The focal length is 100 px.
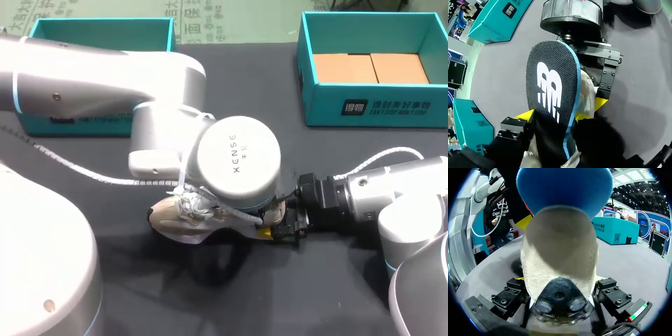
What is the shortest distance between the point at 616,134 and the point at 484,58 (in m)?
0.609

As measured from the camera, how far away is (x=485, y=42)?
371mm

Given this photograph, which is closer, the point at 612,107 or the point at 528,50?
the point at 612,107

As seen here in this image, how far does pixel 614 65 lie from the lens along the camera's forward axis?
113 millimetres

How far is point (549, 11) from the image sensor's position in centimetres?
6.8

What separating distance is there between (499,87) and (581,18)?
0.332m

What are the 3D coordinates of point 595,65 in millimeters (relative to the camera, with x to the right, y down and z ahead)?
(76, -38, 190)

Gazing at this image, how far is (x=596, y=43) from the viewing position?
11.5 centimetres

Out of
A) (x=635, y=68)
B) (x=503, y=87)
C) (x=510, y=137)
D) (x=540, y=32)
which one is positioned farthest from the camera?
(x=503, y=87)

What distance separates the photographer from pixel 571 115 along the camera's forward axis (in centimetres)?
7.9

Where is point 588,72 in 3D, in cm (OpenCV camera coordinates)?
(6.1, -2.4, 19.5)

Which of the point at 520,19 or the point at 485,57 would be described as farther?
the point at 485,57

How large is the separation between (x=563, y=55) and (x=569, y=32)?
0.036m

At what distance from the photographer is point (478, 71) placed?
1.269 ft

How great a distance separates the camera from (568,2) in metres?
0.058

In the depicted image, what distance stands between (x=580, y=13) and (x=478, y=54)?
66.6 cm

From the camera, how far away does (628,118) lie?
15.2 cm

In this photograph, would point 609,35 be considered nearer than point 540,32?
Yes

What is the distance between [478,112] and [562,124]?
47.3 cm

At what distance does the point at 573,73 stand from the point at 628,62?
0.170 meters

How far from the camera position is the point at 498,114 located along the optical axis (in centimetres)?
27.9

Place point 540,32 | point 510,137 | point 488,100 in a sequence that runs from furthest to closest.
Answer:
point 488,100 → point 540,32 → point 510,137

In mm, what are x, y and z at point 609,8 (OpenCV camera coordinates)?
(150, -218, 186)
